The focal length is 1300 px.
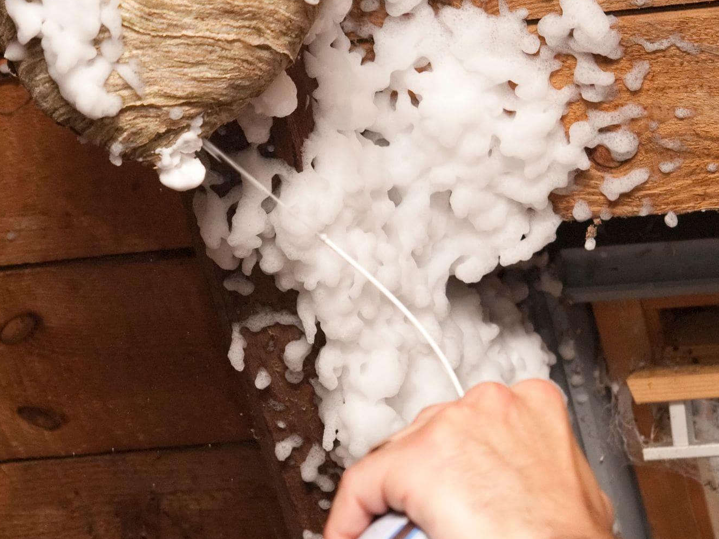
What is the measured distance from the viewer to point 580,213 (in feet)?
3.14

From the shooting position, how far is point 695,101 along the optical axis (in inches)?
35.9

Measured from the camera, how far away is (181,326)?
113cm

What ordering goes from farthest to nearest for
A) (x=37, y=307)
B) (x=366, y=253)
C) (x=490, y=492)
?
(x=37, y=307), (x=366, y=253), (x=490, y=492)

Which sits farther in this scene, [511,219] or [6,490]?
[6,490]

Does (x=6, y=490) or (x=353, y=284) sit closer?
(x=353, y=284)

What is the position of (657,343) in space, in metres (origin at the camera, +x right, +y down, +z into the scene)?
(0.26, 0.06, 1.14)

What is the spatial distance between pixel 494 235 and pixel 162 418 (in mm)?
386

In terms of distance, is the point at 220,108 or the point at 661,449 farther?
the point at 661,449

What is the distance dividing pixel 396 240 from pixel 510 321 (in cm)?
21

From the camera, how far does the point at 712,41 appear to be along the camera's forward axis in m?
0.90

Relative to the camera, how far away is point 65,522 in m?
1.24

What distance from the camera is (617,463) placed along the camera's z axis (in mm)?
1196

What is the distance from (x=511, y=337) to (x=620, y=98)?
9.9 inches

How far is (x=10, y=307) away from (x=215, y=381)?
0.19m

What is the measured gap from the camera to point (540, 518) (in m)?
0.68

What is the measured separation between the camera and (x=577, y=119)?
0.93 m

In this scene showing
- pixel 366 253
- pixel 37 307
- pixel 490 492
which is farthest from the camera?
pixel 37 307

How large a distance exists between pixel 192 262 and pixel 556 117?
341mm

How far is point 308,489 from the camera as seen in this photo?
38.7 inches

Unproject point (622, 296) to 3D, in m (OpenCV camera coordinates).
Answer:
(0.21, 0.02, 1.06)

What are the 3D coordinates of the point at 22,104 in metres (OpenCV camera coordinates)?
(-0.27, -0.13, 1.02)

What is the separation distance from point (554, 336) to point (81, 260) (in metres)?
0.41
